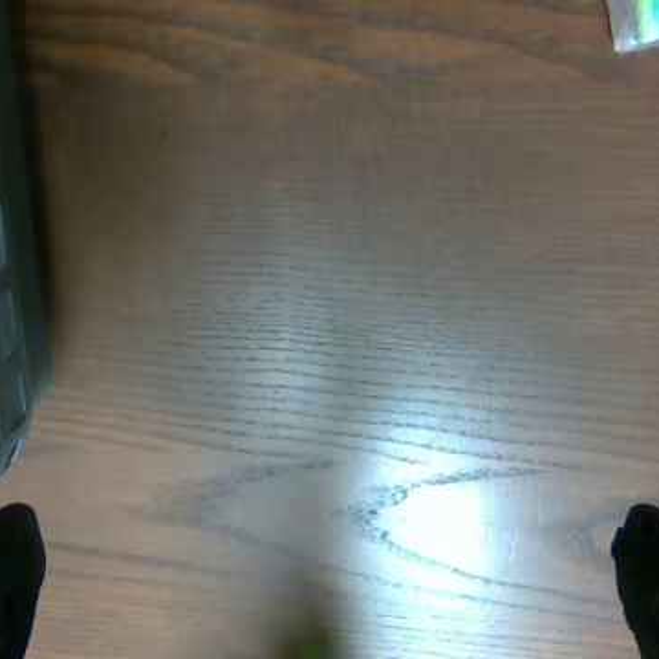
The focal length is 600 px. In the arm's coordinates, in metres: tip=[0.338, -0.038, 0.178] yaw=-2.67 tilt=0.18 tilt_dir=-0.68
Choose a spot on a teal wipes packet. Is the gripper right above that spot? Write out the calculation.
Teal wipes packet: pixel (637, 35)
Going straight down, the gripper lands at: (351, 286)
Gap right in the image: about 0.100 m
Gap up in the image: about 0.101 m
Image right, in the arm's axes = (cos(yaw), sin(yaw)) = (cos(-2.67), sin(-2.67)) = (-0.891, -0.454)
Image up, in the arm's axes = (-sin(yaw), cos(yaw)) = (0.454, -0.891)
Move = gap right * image right + gap up * image up = 0.100 * (-0.891, -0.454) + 0.101 * (0.454, -0.891) = (-0.043, -0.135) m
Target = tip + move = (0.338, -0.038) + (-0.043, -0.135) = (0.295, -0.173) m
Distance to move = sqrt((-0.043)^2 + (-0.135)^2) = 0.142 m
Lined up (within 0.02 m)? 0.142 >= 0.02, so no
